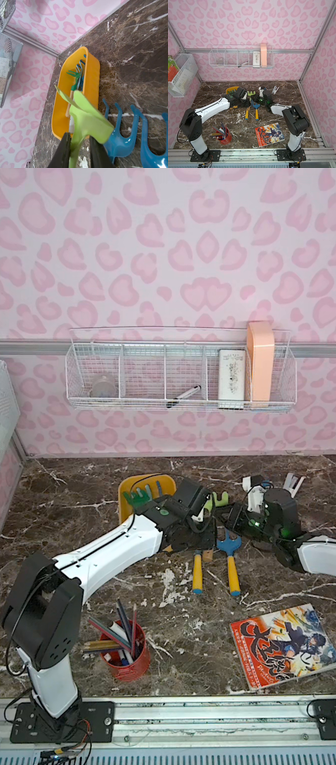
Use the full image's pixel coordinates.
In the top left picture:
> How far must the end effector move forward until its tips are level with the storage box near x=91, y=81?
157 mm
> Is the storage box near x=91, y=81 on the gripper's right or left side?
right
